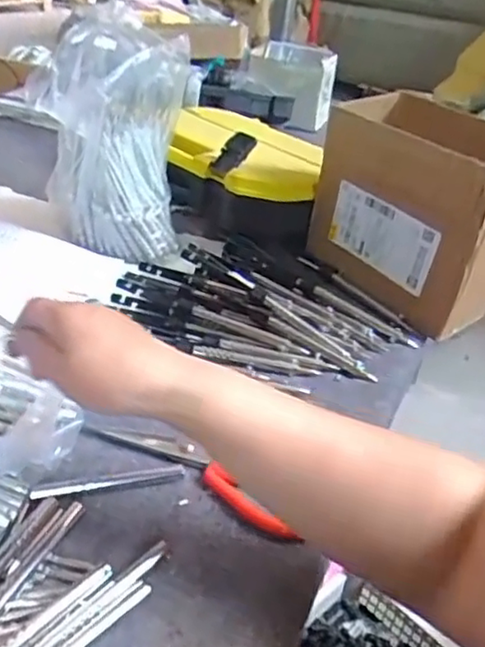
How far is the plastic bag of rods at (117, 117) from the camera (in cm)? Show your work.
Edges: (112, 2), (92, 251)
Real size: about 28.5 cm
Size in pixels = sqrt((112 - 92)^2 + (251 - 2)^2) = 250 px
Focal length: about 640 px
Depth = focal length * real size / size in pixels = 640 * 28.5 / 250 = 73.0 cm
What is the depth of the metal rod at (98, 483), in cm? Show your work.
Edges: (28, 496), (185, 471)
Real size: about 11.5 cm
Size in pixels = sqrt((185 - 28)^2 + (496 - 471)^2) = 159 px
Depth = focal length * real size / size in pixels = 640 * 11.5 / 159 = 46.3 cm
